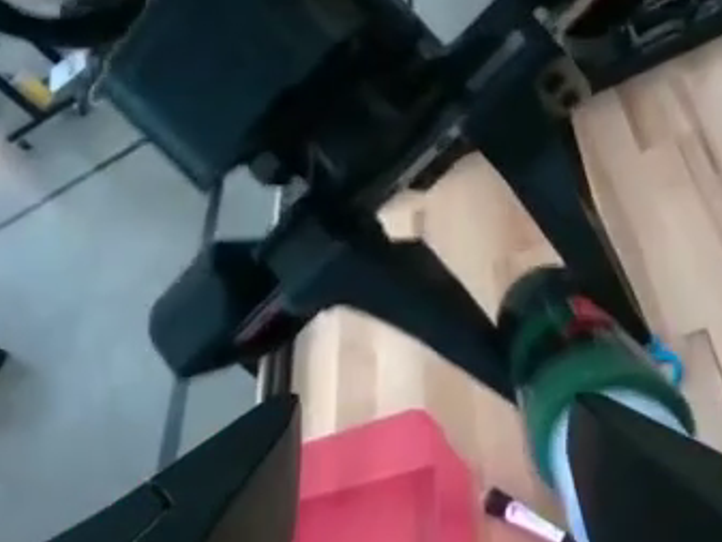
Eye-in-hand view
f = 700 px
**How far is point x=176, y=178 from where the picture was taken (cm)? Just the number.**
313.0

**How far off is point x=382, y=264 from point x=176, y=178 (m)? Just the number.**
3.079

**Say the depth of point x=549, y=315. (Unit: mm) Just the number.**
171

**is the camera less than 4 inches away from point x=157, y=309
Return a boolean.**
false

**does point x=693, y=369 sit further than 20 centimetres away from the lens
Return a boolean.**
true

